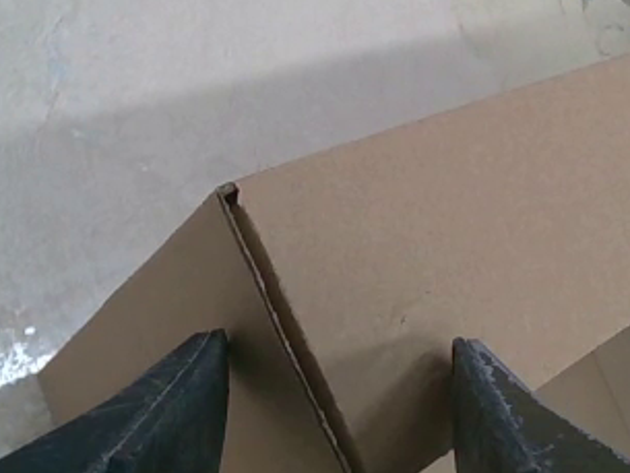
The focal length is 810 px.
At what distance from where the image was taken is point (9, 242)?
0.297 metres

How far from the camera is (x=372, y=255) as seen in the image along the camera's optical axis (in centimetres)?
14.9

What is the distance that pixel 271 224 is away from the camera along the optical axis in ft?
0.469

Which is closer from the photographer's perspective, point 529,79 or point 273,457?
point 273,457

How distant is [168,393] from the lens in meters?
0.113

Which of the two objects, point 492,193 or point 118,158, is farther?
point 118,158

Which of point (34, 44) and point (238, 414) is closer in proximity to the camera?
point (238, 414)

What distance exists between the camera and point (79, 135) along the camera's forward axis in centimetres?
31.9

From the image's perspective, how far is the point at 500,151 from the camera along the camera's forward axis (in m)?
0.172

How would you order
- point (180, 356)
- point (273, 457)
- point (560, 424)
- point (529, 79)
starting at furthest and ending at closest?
point (529, 79) → point (273, 457) → point (180, 356) → point (560, 424)

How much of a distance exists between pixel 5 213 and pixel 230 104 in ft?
0.347

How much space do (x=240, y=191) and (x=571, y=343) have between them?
0.244 feet

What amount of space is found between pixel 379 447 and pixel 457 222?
49mm

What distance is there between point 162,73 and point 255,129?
0.150ft

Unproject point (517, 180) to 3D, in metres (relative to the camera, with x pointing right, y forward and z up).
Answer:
(0.044, 0.171, 0.012)

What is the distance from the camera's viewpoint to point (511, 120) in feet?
0.581

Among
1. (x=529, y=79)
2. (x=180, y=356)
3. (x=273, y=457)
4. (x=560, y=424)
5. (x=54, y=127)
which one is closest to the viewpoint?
(x=560, y=424)

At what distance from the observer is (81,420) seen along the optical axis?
0.104 metres

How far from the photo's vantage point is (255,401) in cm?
15.4

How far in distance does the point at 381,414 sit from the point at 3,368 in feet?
0.616

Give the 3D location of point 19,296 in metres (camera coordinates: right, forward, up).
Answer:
(-0.104, 0.293, -0.021)

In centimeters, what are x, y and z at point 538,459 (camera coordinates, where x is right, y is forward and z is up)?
(2.4, 8.7, -2.4)

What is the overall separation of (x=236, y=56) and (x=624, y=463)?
0.304 m
